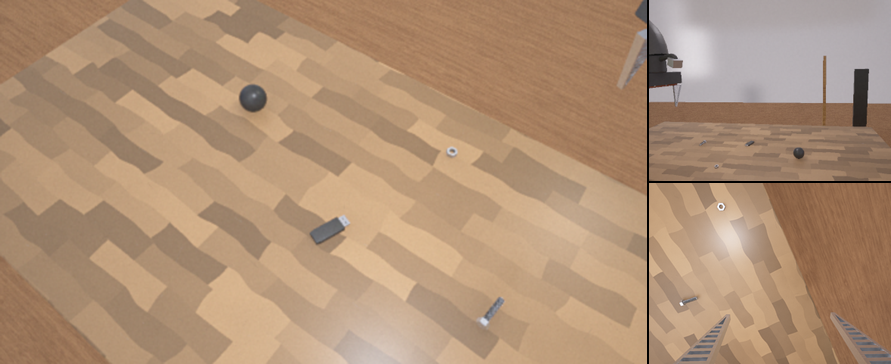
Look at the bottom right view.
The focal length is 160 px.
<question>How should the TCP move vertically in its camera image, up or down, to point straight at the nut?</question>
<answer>up</answer>
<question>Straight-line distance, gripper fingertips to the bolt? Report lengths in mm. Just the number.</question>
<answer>289</answer>
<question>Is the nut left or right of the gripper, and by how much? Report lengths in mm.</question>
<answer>left: 107</answer>
